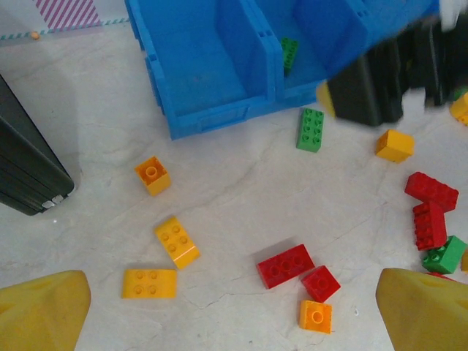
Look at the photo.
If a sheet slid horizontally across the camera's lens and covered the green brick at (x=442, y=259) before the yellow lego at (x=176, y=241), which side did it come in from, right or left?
Right.
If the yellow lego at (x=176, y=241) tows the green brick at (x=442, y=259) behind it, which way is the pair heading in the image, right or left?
Left.
